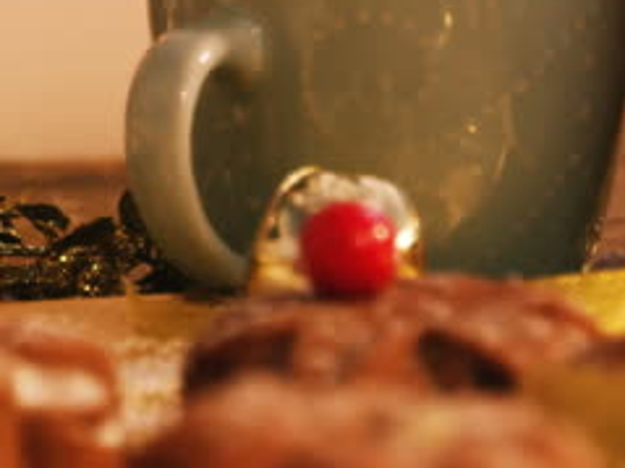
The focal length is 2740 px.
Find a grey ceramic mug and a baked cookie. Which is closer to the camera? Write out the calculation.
Grey ceramic mug: at (388, 69), depth ≈ 48.1 cm
Baked cookie: at (393, 338), depth ≈ 39.5 cm
Depths: 39.5 < 48.1
Closer: baked cookie
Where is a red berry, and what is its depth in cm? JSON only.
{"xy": [349, 249], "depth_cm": 41.5}
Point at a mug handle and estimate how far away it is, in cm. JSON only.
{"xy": [171, 142], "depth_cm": 47.0}
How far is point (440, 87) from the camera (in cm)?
48.2
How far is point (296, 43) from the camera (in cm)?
48.4
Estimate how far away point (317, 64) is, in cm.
48.3
